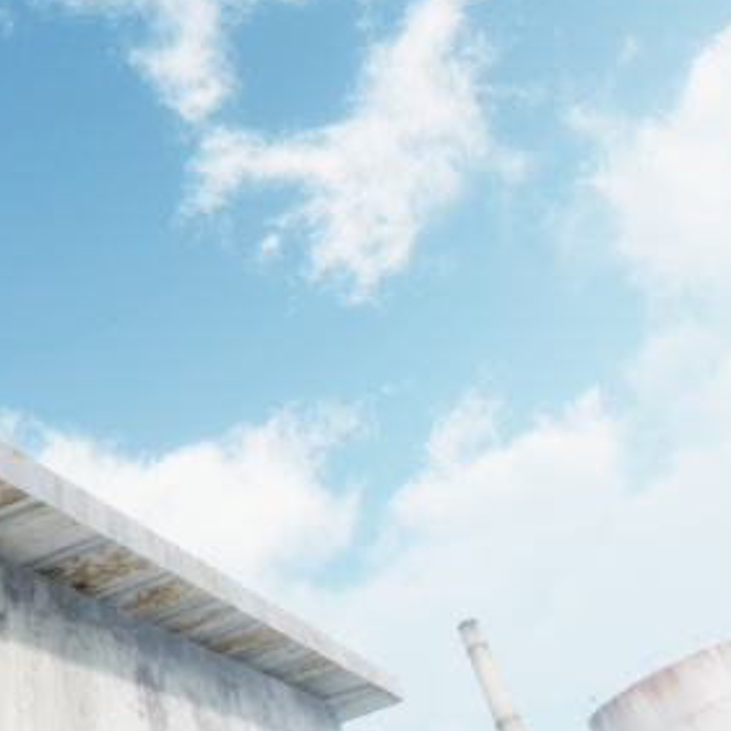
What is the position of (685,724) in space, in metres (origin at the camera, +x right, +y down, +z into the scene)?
(18.92, 20.42, 55.09)

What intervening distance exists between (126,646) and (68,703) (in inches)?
25.2

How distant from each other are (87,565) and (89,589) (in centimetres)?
27

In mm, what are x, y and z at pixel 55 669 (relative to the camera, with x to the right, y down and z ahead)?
(-1360, 1263, 3904)

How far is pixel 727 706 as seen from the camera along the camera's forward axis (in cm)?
5495

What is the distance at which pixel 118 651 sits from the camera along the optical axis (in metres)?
4.44

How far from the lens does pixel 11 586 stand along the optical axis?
12.6ft

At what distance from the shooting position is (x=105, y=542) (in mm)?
3978

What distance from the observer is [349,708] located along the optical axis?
7306mm

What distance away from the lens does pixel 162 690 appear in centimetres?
470

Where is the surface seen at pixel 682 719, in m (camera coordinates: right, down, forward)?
(18.83, 20.19, 55.24)

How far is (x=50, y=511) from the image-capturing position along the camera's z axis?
3.63 m

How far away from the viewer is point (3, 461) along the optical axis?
11.2ft

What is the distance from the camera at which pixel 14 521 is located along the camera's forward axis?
3.63 metres
